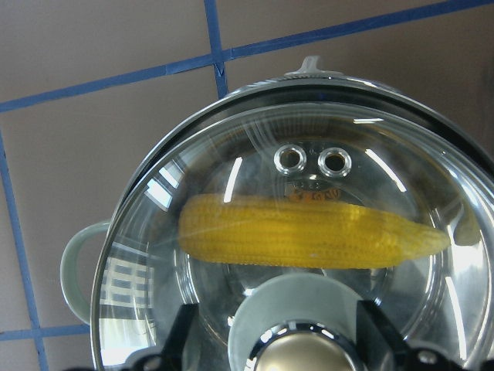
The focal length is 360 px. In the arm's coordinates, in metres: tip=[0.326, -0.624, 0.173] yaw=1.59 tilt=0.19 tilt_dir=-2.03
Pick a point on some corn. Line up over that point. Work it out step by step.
Corn: at (309, 232)
Going straight down, the gripper lands at: (275, 317)
Error right in the picture ≈ 0.016 m
Error up in the picture ≈ 0.029 m
Picture right, in the arm's axes = (cos(yaw), sin(yaw)) = (cos(1.59), sin(1.59)) = (-0.019, 1.000)
Picture up, in the arm's axes = (-sin(yaw), cos(yaw)) = (-1.000, -0.019)
Move = error right * picture right + error up * picture up = 0.016 * (-0.019, 1.000) + 0.029 * (-1.000, -0.019) = (-0.029, 0.015) m
New position = tip + move = (0.326, -0.624) + (-0.029, 0.015) = (0.297, -0.609) m
Length of the move = sqrt((-0.029)^2 + 0.015^2) = 0.033 m
Lined up before the move (within 0.02 m)? 0.033 >= 0.02, so no
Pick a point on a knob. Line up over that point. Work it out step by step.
Knob: at (301, 355)
Going straight down, the gripper lands at: (275, 317)
Error right in the picture ≈ 0.012 m
Error up in the picture ≈ -0.005 m
Picture right, in the arm's axes = (cos(yaw), sin(yaw)) = (cos(1.59), sin(1.59)) = (-0.019, 1.000)
Picture up, in the arm's axes = (-sin(yaw), cos(yaw)) = (-1.000, -0.019)
Move = error right * picture right + error up * picture up = 0.012 * (-0.019, 1.000) + (-0.005) * (-1.000, -0.019) = (0.005, 0.012) m
New position = tip + move = (0.326, -0.624) + (0.005, 0.012) = (0.331, -0.612) m
Length of the move = sqrt(0.005^2 + 0.012^2) = 0.013 m
Lined up before the move (within 0.02 m)? 0.013 < 0.02, so yes
